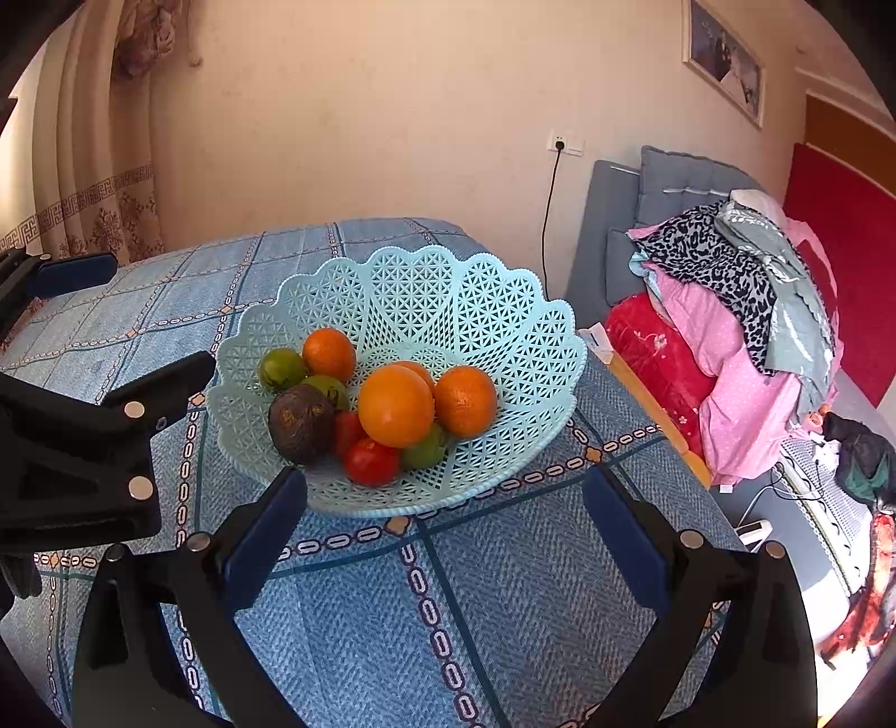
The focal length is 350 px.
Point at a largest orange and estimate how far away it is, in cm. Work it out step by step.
Location: (396, 407)
Edge pixels: (396, 364), (396, 447)
Apparent size = 447 − 364 = 83 px
Real size ≈ 3.8 cm
Distance from the camera = focal length × real size / apparent size = 350 × 3.8 / 83 = 16.0 cm
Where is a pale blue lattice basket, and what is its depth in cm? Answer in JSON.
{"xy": [427, 307], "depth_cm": 27.1}
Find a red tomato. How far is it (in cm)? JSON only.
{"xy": [371, 463], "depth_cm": 15.3}
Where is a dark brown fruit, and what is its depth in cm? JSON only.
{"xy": [300, 415], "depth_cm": 15.5}
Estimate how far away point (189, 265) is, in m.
0.386
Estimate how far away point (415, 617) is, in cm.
12.2
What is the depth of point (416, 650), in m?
0.110
